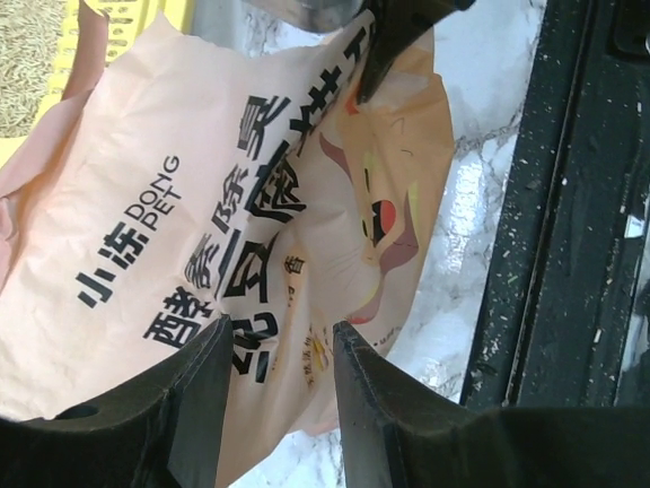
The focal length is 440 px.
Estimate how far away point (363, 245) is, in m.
0.184
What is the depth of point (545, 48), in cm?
31.7
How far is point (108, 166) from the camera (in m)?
0.177
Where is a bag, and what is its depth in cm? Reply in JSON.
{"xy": [221, 181], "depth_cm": 16.3}
